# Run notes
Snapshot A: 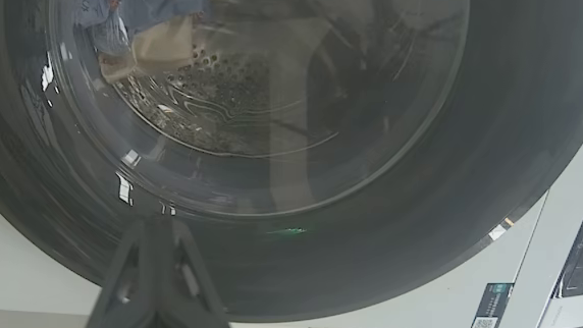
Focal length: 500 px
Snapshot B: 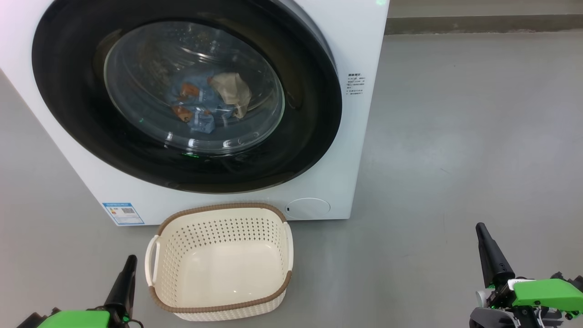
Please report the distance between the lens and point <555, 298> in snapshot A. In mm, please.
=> Roughly 485 millimeters from the viewpoint.
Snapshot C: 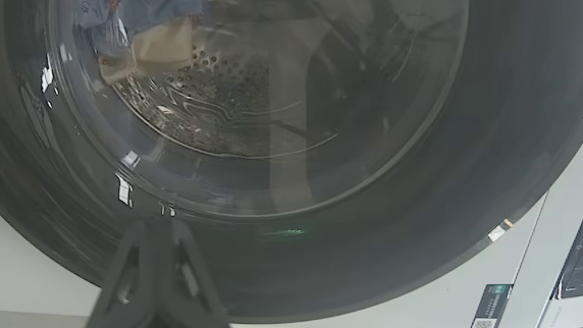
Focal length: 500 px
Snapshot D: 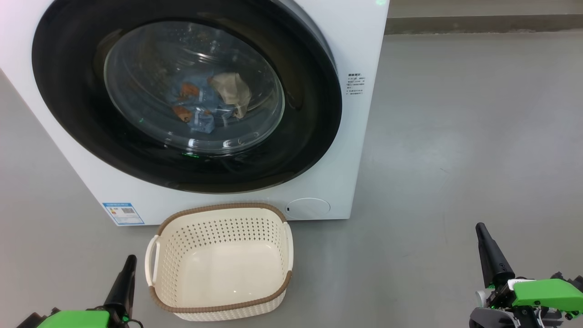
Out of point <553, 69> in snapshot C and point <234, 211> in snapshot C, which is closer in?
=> The nearer one is point <553, 69> in snapshot C.
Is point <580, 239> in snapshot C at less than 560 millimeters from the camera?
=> Yes
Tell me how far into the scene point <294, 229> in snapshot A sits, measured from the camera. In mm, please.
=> The depth is 406 millimeters.
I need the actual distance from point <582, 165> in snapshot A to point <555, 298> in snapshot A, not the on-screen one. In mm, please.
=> roughly 138 millimeters
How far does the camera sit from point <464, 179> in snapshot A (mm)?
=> Roughly 378 millimeters from the viewpoint.
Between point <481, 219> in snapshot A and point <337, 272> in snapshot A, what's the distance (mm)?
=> Roughly 108 millimeters.
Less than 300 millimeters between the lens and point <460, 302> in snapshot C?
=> No
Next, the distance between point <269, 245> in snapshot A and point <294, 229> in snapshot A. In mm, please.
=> Around 24 millimeters, point to point.
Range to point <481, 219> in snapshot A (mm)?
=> The depth is 383 millimeters.
